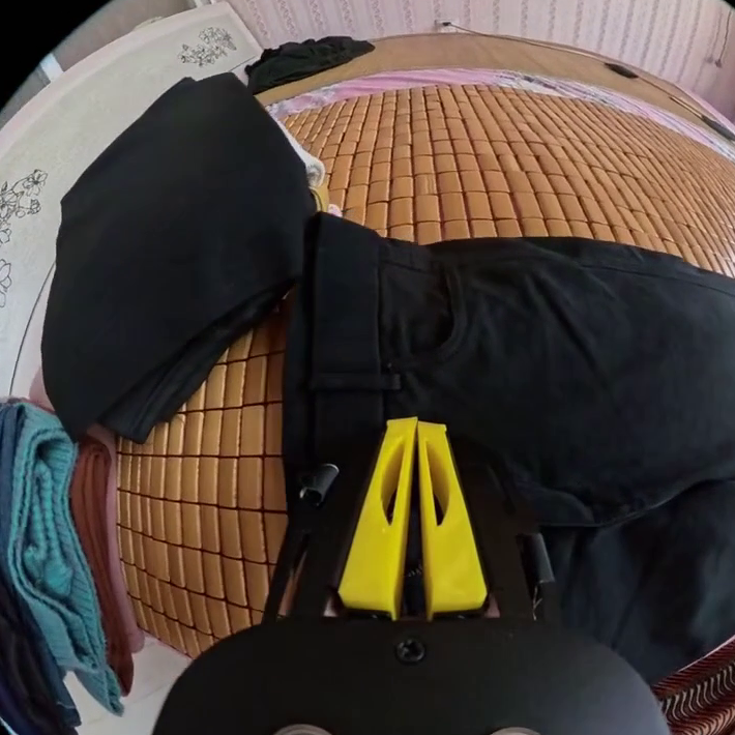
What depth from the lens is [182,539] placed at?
219 mm

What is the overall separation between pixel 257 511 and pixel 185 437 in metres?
0.111

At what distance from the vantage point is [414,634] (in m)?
0.040

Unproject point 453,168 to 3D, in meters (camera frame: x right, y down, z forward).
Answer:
(0.088, -0.237, 0.293)

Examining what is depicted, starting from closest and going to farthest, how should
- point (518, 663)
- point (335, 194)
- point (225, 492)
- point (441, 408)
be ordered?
point (518, 663) → point (441, 408) → point (225, 492) → point (335, 194)

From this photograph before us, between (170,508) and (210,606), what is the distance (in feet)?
0.325

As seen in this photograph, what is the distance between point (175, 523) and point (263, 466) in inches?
4.88

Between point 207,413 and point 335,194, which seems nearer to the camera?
point 207,413

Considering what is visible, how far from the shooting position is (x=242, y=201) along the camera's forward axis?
0.588 feet

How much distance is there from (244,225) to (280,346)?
105 mm

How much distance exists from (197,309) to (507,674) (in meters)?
0.228

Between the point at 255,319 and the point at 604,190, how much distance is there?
1.329 ft

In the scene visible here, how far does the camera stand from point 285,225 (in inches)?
7.25

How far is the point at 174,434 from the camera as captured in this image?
258mm

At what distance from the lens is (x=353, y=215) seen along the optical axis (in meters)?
0.296

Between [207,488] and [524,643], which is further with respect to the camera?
[207,488]

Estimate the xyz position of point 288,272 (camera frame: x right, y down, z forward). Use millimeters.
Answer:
(-53, -63, 191)

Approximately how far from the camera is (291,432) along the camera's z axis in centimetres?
19.4

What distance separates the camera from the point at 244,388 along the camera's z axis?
0.248 m

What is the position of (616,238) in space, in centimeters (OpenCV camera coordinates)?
(24.3, -14.8, 21.7)

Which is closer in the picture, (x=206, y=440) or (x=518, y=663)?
(x=518, y=663)

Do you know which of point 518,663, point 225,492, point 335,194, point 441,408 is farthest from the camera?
point 335,194

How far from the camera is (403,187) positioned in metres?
0.296
